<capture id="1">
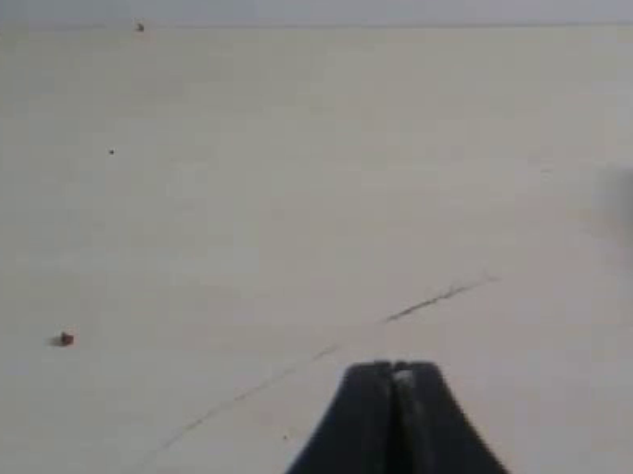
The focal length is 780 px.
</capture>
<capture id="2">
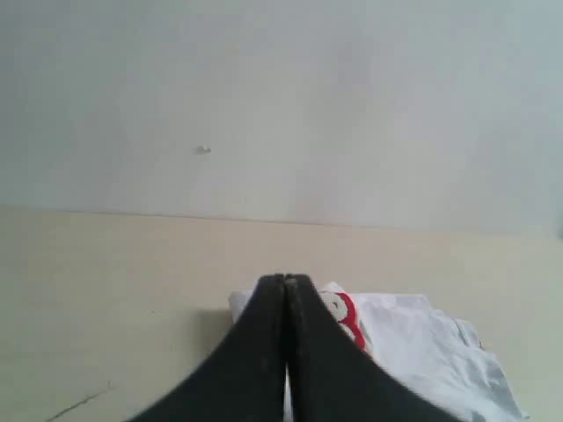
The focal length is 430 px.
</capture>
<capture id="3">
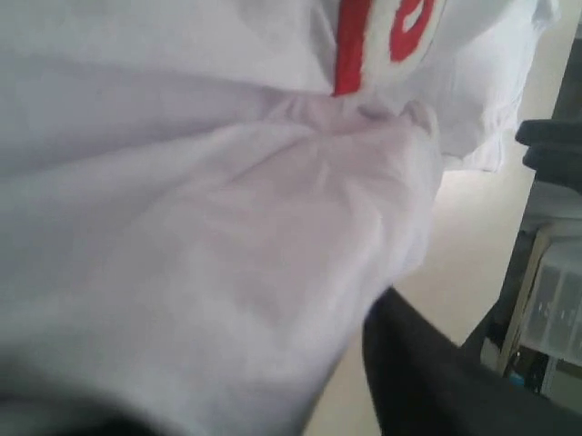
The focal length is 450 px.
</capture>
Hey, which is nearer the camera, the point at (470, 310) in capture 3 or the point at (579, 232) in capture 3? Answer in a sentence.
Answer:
The point at (470, 310) in capture 3 sits closer.
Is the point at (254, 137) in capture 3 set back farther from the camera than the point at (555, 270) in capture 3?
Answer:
nope
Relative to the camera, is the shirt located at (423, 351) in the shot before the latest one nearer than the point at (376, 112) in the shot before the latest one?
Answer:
yep
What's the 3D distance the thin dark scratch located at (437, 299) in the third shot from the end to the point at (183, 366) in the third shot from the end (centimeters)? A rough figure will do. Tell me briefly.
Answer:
Close to 13 cm.
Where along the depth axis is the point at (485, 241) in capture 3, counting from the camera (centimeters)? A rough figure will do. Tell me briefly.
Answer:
64 cm or so.
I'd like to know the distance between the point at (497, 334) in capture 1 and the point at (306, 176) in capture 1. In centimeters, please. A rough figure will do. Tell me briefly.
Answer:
Straight line: 17 cm.
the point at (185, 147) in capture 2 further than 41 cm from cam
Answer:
yep
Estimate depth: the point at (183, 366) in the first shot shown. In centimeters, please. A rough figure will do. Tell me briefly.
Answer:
About 37 cm from the camera.
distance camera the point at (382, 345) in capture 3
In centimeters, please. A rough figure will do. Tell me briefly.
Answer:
Depth: 10 cm.
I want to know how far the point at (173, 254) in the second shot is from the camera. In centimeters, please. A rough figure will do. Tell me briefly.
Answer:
63 cm, roughly.
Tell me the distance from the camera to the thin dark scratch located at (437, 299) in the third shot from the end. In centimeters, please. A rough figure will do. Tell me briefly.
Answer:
Maybe 39 cm.
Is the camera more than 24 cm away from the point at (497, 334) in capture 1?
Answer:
yep
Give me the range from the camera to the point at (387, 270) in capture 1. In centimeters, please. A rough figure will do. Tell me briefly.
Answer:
41 cm from the camera.
